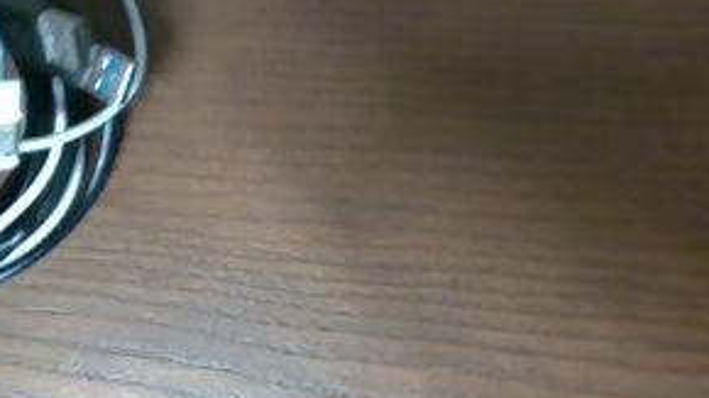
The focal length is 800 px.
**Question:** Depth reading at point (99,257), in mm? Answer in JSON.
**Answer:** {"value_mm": 222}

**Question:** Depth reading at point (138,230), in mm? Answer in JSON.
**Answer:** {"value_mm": 222}

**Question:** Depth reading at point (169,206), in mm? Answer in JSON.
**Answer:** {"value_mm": 222}

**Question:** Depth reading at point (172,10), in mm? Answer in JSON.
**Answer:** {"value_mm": 228}

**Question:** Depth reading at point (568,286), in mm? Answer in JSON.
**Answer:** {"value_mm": 218}

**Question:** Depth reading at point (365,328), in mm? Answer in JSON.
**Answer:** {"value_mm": 218}

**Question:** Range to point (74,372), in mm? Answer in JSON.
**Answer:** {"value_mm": 219}

